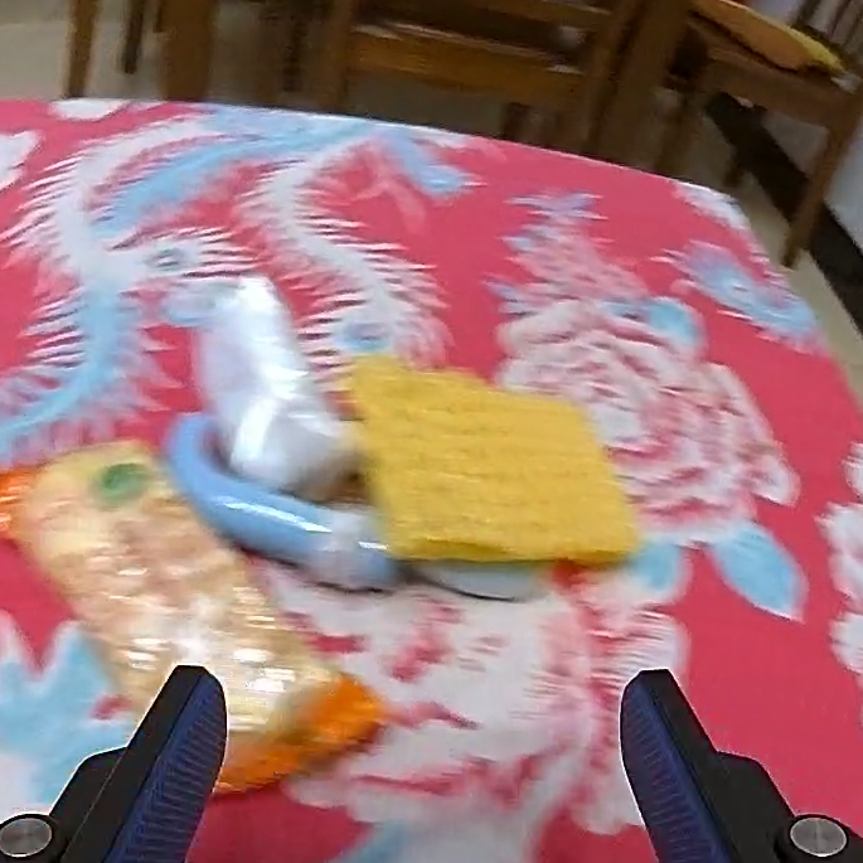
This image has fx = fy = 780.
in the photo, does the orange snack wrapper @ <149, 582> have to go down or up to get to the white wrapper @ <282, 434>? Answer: Up.
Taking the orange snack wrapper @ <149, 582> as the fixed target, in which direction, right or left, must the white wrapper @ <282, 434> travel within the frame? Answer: Left.
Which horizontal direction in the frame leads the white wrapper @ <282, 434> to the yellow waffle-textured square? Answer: Right.
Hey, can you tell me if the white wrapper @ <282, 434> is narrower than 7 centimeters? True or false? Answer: True.
